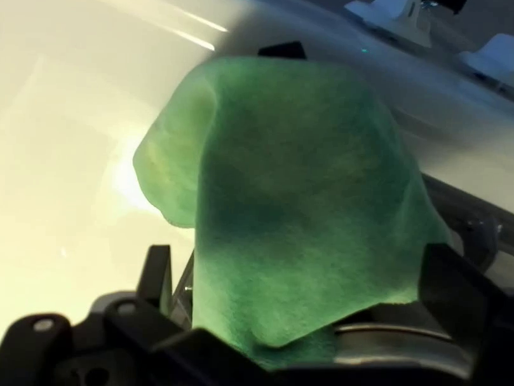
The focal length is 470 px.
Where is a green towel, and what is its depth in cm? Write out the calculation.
Pixel: (274, 161)
Edges: (218, 59), (340, 318)
Apparent span = sqrt((340 - 218)^2 + (318 - 59)^2) = 286 px
Real span ≈ 9.9 cm
Depth = focal length * real span / apparent span = 470 * 9.9 / 286 = 16.3 cm
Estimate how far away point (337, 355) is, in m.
0.17
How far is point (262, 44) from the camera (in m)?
0.23
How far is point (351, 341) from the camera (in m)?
0.18
